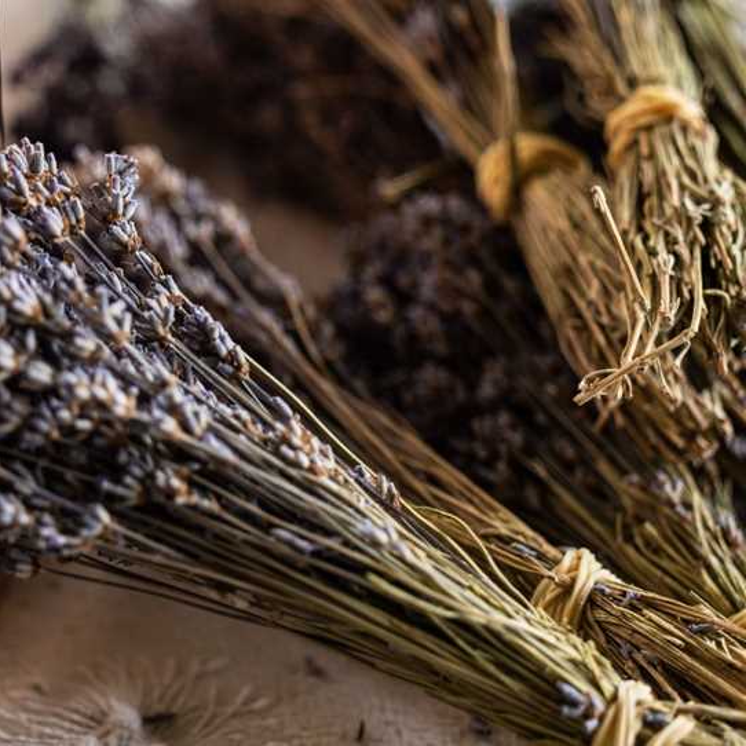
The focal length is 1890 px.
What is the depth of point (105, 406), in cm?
36.9
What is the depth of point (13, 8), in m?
0.640
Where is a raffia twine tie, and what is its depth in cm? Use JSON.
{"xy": [523, 165], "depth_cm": 48.3}
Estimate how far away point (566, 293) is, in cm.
45.0
